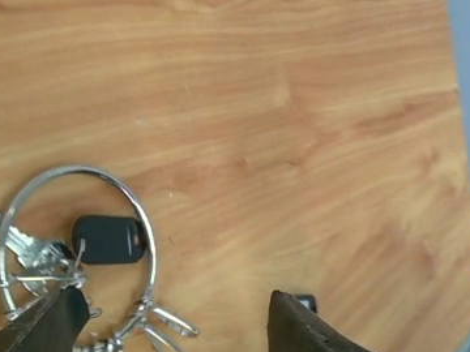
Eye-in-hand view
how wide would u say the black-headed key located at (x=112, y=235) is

0.8 inches

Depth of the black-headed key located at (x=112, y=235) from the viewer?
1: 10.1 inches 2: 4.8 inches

1

